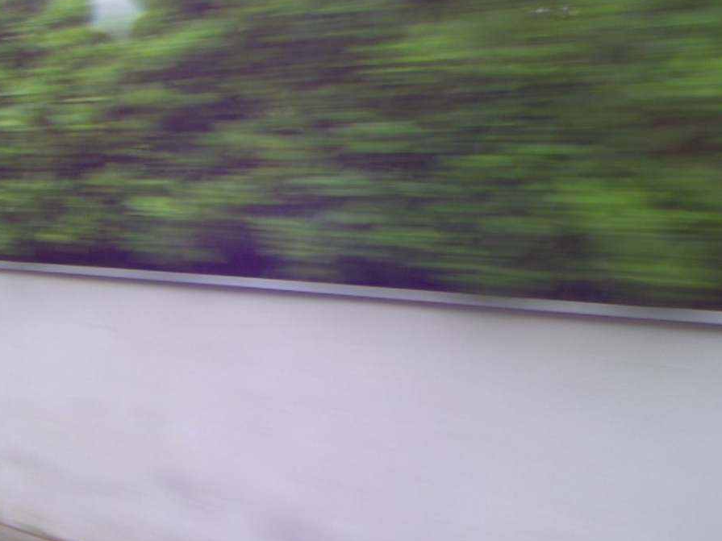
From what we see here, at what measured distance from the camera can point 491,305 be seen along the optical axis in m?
3.76

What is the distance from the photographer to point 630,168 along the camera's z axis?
3581mm

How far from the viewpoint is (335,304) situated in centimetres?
409

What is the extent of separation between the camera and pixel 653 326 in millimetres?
3514

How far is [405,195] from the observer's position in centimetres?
446

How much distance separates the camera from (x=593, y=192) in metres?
3.57

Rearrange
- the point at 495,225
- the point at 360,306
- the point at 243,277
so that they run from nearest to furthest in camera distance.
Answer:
the point at 495,225 → the point at 360,306 → the point at 243,277

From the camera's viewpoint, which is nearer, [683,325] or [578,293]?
[683,325]

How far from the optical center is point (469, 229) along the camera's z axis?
3739mm

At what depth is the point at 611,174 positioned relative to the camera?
3.50 m

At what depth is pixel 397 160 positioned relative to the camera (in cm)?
392

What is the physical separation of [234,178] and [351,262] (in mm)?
897

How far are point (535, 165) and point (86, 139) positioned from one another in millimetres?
2534

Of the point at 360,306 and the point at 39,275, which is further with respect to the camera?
the point at 39,275

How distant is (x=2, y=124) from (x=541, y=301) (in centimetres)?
321

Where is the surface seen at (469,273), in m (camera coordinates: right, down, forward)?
(0.49, 0.02, 3.78)

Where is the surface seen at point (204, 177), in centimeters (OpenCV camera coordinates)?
(-92, -52, 468)

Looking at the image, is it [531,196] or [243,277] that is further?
[243,277]

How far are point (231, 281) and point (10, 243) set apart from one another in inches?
62.8

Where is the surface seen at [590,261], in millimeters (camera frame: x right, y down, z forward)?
(1001, -27, 3672)

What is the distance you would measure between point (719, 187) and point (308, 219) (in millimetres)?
2299

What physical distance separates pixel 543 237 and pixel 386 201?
2.45 feet

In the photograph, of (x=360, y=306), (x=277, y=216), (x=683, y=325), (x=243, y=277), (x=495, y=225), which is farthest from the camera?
(x=243, y=277)
